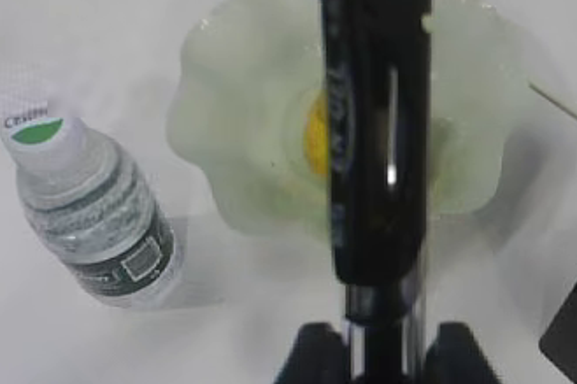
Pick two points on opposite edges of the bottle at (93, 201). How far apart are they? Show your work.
Physical size: about 5.9 cm
Edge pixels: (36, 234), (143, 174)
Size in the image = sqrt((143 - 36)^2 + (234 - 174)^2) = 123 px
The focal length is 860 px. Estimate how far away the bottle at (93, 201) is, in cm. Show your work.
Depth = focal length * physical size / size in the image = 860 * 5.9 / 123 = 41.3 cm
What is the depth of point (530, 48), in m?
0.609
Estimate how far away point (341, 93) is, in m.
0.098
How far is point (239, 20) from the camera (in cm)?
55.9
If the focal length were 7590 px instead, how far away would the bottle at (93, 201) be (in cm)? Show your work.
Depth = focal length * physical size / size in the image = 7590 * 5.9 / 123 = 364.1 cm
